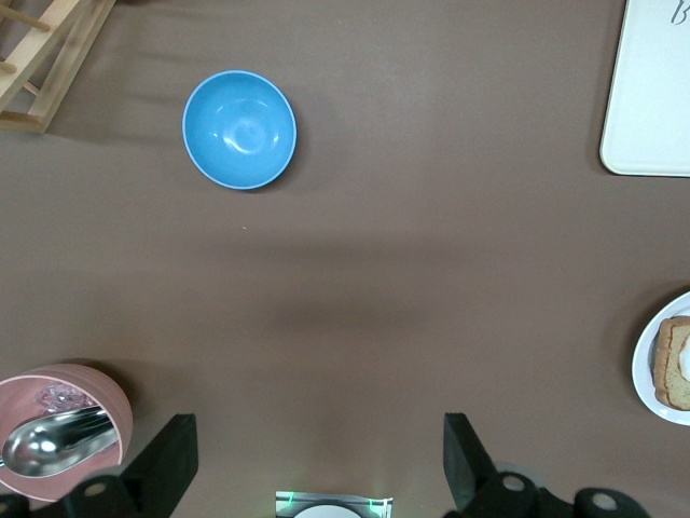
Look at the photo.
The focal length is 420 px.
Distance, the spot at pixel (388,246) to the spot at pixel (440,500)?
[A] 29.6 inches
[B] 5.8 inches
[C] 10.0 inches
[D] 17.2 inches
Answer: D
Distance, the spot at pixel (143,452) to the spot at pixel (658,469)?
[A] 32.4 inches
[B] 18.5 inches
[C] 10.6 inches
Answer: A
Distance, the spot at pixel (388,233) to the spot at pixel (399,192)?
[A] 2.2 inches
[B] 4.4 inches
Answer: A
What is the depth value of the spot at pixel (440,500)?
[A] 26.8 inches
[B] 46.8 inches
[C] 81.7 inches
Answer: A
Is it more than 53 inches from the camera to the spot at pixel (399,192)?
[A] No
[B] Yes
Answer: A
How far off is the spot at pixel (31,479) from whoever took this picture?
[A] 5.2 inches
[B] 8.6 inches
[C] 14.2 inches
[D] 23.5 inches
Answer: D
